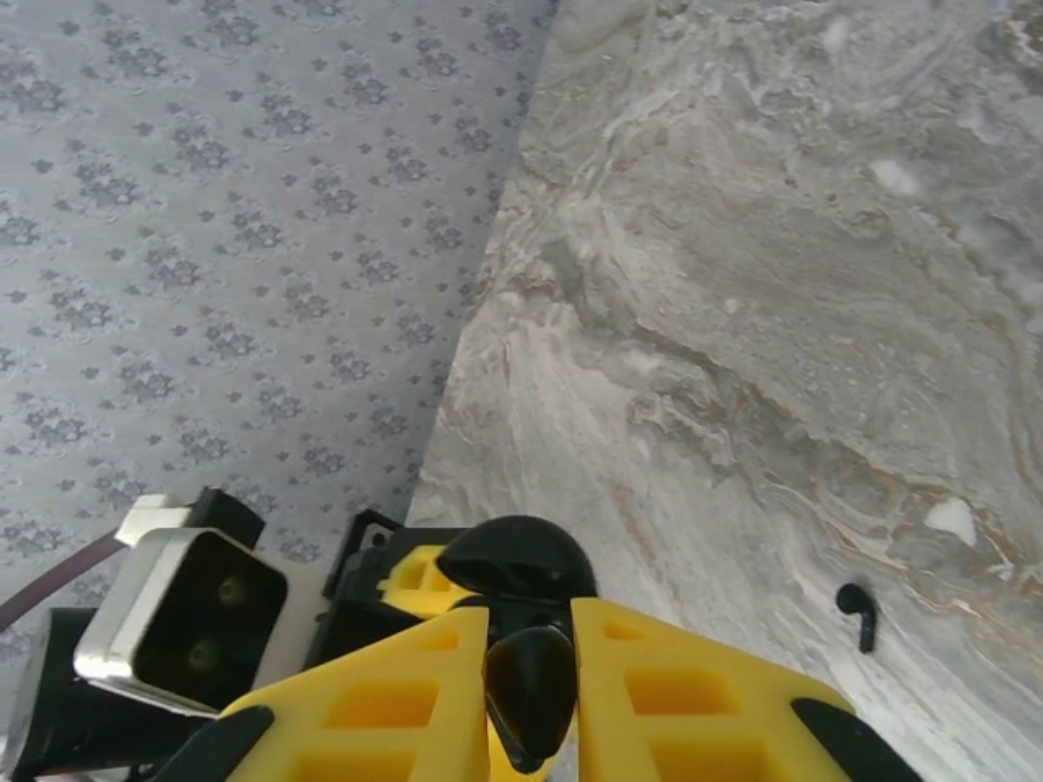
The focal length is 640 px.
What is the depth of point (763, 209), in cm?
40.4
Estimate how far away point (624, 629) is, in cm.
8.1
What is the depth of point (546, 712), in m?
0.09
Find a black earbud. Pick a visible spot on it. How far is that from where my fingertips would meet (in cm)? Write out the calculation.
Where the fingertips would meet: at (530, 632), depth ≈ 9.3 cm
Black earbud: at (853, 598), depth ≈ 30.6 cm
Forward = object depth - fingertip depth = 30.6 - 9.3 = 21.3 cm
Right of the fingertips ≈ 15.9 cm
Down from the fingertips ≈ 6.5 cm
Total distance = √(forward² + right² + down²) = √(21.3² + 15.9² + 6.5²) = 27.4 cm
